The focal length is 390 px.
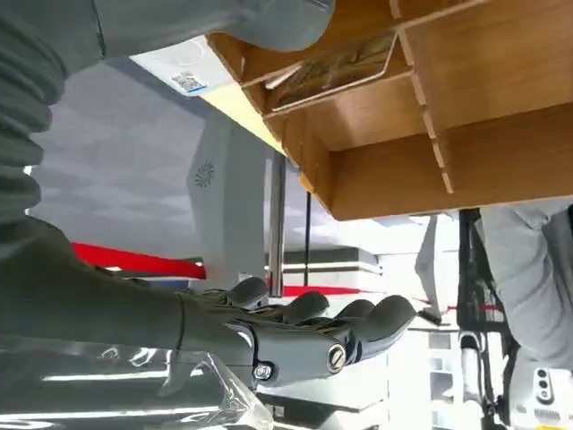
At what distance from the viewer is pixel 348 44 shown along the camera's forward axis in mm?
193

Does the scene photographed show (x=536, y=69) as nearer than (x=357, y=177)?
Yes

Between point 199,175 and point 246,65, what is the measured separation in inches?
45.35

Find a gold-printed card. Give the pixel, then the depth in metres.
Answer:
[334,68], 0.181 metres

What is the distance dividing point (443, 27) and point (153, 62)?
20.7 centimetres

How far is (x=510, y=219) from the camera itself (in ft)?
1.90

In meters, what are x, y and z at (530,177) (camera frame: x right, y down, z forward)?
(0.155, -0.024, 0.240)

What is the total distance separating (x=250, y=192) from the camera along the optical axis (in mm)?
1316

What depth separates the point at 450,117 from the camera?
269 mm

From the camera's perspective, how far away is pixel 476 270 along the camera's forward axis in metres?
0.99

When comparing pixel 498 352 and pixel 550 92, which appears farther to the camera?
pixel 498 352

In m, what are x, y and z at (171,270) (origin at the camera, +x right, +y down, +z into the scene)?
(-0.340, 0.164, 1.158)

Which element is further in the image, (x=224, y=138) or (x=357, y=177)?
(x=224, y=138)

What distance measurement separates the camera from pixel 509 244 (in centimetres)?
59.3

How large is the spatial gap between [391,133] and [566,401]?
1.72m

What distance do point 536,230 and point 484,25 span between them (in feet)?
1.54

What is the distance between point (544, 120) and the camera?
0.802ft

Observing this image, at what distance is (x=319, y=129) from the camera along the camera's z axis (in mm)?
307
